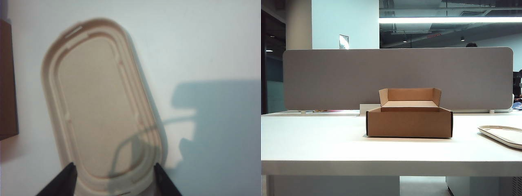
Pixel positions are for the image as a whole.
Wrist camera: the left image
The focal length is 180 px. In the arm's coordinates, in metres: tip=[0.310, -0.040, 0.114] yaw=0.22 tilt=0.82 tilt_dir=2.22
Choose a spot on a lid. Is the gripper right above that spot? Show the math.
Lid: at (101, 102)
Going straight down, the gripper lands at: (160, 154)
Gap right in the picture ~ -0.069 m
Gap up in the picture ~ 0.051 m
Picture right, in the arm's axes = (cos(yaw), sin(yaw)) = (cos(0.22), sin(0.22)) = (0.976, 0.218)
Picture up, in the arm's axes = (-sin(yaw), cos(yaw)) = (-0.218, 0.976)
Move = gap right * picture right + gap up * picture up = -0.069 * (0.976, 0.218) + 0.051 * (-0.218, 0.976) = (-0.078, 0.035) m
Goal = tip + move = (0.310, -0.040) + (-0.078, 0.035) = (0.232, -0.005) m
Length of the move = sqrt((-0.078)**2 + 0.035**2) = 0.085 m
Lined up (within 0.02 m)? 0.085 >= 0.02, so no
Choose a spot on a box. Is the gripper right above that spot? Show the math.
Box: at (6, 81)
Going straight down, the gripper lands at: (160, 154)
Gap right in the picture ~ -0.228 m
Gap up in the picture ~ 0.087 m
Picture right, in the arm's axes = (cos(yaw), sin(yaw)) = (cos(0.22), sin(0.22)) = (0.976, 0.218)
Picture up, in the arm's axes = (-sin(yaw), cos(yaw)) = (-0.218, 0.976)
Move = gap right * picture right + gap up * picture up = -0.228 * (0.976, 0.218) + 0.087 * (-0.218, 0.976) = (-0.241, 0.035) m
Goal = tip + move = (0.310, -0.040) + (-0.241, 0.035) = (0.069, -0.005) m
Length of the move = sqrt((-0.241)**2 + 0.035**2) = 0.244 m
Lined up (within 0.02 m)? 0.244 >= 0.02, so no
